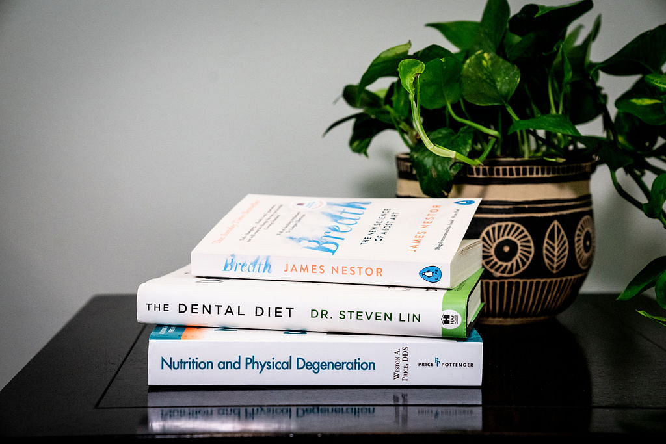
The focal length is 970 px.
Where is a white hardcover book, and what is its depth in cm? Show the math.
Location: (309, 306)
Opposite edges: (136, 301), (480, 309)
Apparent span = sqrt((480 - 136)**2 + (309 - 301)**2) = 344 px
Physical span ~ 24.4 cm
Distance from the camera = focal length * physical span / apparent span = 970 * 24.4 / 344 = 68.8 cm
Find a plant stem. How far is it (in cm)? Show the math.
Location: (425, 136)
Opposite edges: (410, 94), (472, 166)
Apparent span = sqrt((472 - 410)**2 + (166 - 94)**2) = 95 px
Physical span ~ 7.2 cm
Distance from the camera = focal length * physical span / apparent span = 970 * 7.2 / 95 = 73.5 cm
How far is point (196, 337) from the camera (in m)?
0.683
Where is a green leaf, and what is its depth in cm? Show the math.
Location: (547, 124)
Opposite edges: (511, 123), (575, 127)
Apparent span = sqrt((575 - 511)**2 + (127 - 123)**2) = 64 px
Physical span ~ 5.0 cm
Distance from the camera = focal length * physical span / apparent span = 970 * 5.0 / 64 = 75.8 cm
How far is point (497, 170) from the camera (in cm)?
79.2
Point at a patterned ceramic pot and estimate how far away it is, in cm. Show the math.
Location: (525, 232)
Opposite edges: (487, 160), (565, 307)
Apparent span = sqrt((565 - 487)**2 + (307 - 160)**2) = 166 px
Physical span ~ 13.8 cm
Distance from the camera = focal length * physical span / apparent span = 970 * 13.8 / 166 = 80.6 cm
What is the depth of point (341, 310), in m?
0.680
